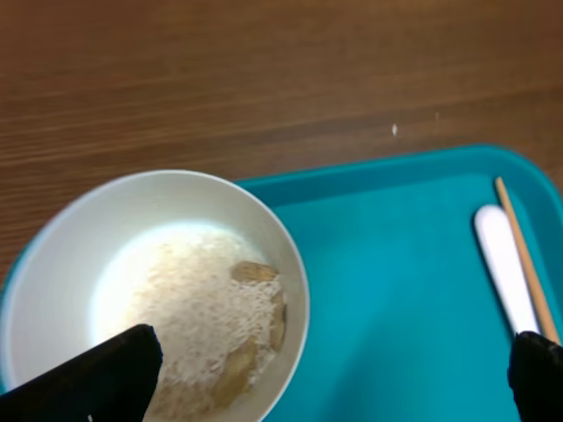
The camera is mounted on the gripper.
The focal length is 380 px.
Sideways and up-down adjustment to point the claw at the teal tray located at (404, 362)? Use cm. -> right by 3.8 cm, then down by 9.4 cm
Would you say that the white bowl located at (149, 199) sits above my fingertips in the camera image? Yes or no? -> yes
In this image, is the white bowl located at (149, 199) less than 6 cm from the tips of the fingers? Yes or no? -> no
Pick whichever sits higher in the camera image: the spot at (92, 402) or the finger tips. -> the finger tips
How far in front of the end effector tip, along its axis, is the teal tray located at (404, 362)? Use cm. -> approximately 8.0 cm
